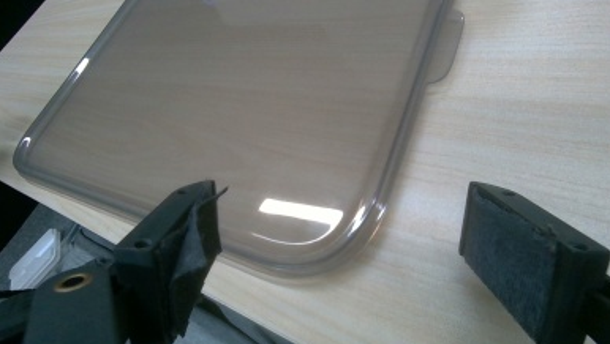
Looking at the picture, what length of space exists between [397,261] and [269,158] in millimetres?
82

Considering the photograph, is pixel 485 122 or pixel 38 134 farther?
pixel 38 134

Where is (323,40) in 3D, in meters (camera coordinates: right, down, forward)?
(0.011, -0.077, 0.201)

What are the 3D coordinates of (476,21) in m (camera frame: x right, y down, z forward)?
(0.082, -0.072, 0.164)

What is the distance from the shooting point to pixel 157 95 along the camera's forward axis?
248 mm

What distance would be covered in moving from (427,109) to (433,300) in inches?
3.20

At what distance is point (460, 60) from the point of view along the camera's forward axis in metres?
0.16

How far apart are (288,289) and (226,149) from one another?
0.291ft

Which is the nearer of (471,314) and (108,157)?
(471,314)

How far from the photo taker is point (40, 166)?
0.27 metres

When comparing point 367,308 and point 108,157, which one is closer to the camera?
point 367,308

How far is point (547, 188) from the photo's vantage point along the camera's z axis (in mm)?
119

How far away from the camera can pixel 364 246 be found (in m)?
0.14

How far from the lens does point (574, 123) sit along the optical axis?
12.5 cm

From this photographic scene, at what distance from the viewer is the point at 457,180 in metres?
0.13

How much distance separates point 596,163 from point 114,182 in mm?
247

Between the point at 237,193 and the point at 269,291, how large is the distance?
0.05 meters

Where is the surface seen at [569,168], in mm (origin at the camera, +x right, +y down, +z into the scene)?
(93, -1, 120)

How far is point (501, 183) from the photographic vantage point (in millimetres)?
127

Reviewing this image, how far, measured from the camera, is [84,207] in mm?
224

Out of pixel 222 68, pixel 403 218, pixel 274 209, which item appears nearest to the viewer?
pixel 403 218

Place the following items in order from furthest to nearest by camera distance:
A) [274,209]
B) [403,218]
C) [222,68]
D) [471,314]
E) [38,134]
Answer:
1. [38,134]
2. [222,68]
3. [274,209]
4. [403,218]
5. [471,314]

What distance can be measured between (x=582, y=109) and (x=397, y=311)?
0.10 m
